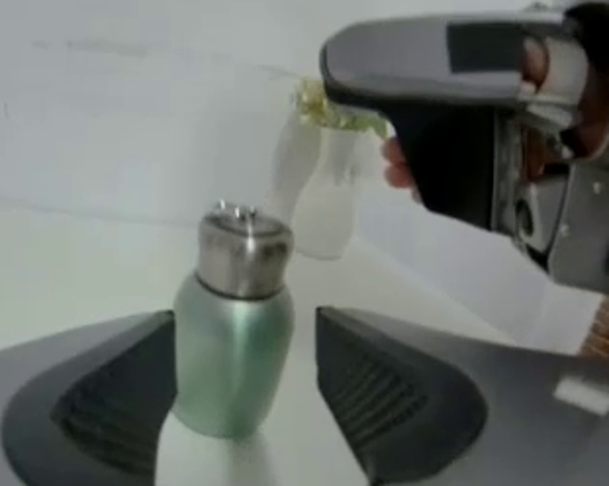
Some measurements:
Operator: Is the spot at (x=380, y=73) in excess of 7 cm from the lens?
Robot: yes
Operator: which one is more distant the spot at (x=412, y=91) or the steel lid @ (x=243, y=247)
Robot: the steel lid @ (x=243, y=247)
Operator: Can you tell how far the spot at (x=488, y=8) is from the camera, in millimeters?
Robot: ~588 mm
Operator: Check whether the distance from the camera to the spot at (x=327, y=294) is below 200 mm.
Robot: no
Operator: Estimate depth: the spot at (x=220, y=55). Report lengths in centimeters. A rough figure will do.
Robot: ~40 cm
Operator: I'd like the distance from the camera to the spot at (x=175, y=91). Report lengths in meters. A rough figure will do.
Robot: ~0.40 m
